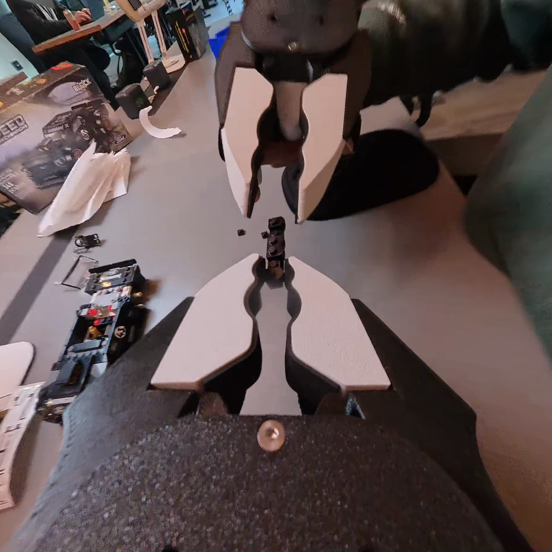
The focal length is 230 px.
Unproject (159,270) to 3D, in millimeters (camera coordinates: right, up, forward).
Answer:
(-153, 7, 302)

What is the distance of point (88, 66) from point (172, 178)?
338.0cm

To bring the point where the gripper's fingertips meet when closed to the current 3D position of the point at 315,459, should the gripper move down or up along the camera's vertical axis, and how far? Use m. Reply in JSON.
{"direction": "down", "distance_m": 0.046}

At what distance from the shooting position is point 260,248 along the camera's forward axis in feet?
0.93

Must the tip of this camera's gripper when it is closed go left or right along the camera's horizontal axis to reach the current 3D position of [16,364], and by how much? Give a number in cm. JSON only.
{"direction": "left", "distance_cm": 30.0}

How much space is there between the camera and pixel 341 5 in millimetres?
141

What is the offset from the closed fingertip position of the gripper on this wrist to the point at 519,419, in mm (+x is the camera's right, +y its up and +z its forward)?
(160, -103, 8)

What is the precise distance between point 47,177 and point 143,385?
0.61 meters

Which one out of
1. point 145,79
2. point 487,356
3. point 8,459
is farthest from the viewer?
point 145,79

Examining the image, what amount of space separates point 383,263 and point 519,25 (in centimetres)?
27.0

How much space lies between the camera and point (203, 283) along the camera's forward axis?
274mm

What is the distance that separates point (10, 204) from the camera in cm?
180.9

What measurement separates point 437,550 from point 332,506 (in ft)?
0.05

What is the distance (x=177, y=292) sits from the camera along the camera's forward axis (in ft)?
0.90

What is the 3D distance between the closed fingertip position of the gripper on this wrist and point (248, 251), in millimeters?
146

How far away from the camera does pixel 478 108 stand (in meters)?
1.47

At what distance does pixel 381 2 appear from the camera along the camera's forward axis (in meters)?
0.21

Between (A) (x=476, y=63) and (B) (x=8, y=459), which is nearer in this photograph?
(B) (x=8, y=459)

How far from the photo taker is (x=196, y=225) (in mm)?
334

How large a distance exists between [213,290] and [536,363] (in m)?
0.23

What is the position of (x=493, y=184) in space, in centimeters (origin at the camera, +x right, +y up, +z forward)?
(19.4, 8.1, 20.7)

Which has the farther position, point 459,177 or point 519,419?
point 459,177

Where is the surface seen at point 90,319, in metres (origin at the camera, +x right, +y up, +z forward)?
(-0.210, -0.049, 0.262)

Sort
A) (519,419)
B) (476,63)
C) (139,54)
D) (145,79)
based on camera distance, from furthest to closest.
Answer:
(139,54), (145,79), (476,63), (519,419)

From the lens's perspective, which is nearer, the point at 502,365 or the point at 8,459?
the point at 502,365

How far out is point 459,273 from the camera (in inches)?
8.30

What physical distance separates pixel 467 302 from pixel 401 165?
0.562ft
